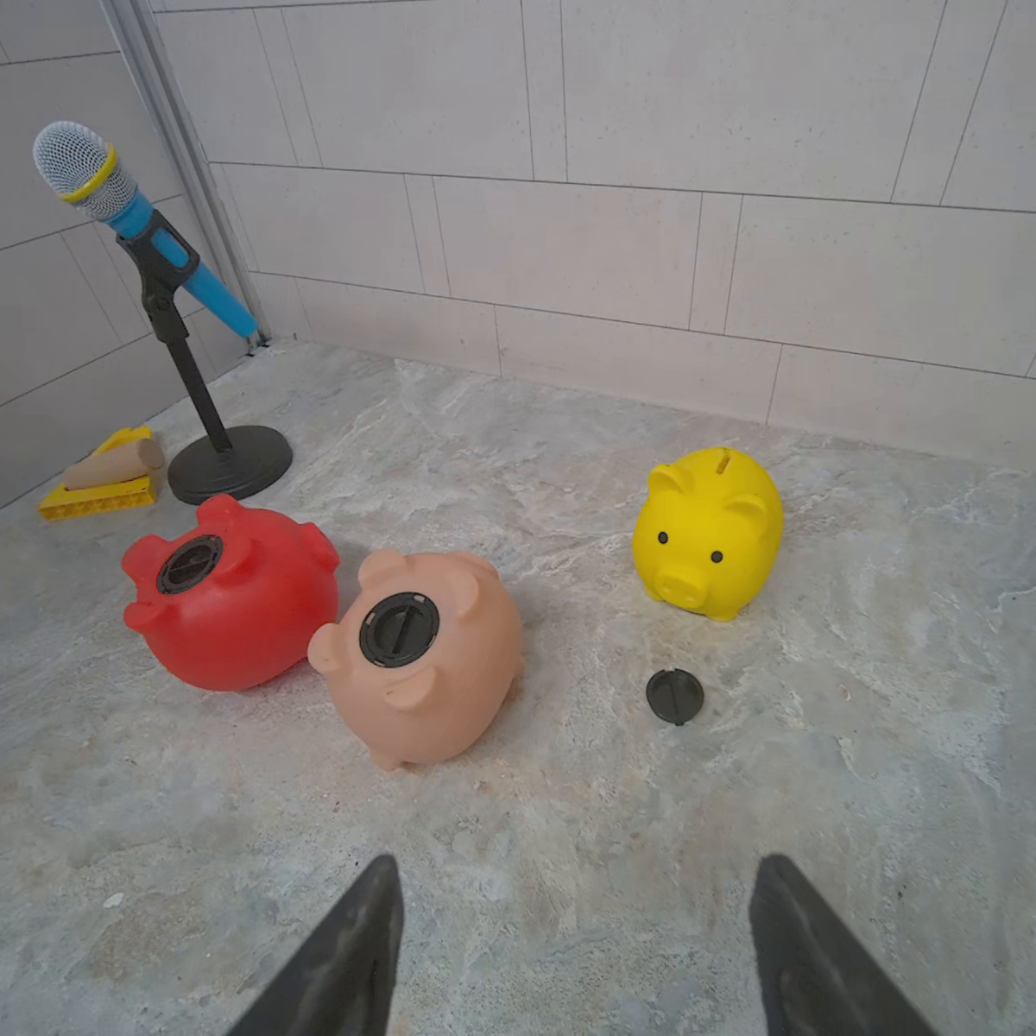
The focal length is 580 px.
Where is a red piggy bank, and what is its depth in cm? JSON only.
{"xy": [236, 591], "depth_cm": 34.3}
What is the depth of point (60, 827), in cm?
33.9
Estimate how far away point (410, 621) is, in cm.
31.7
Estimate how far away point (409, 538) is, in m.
0.504
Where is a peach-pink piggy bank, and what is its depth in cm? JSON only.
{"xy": [420, 663], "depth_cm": 29.6}
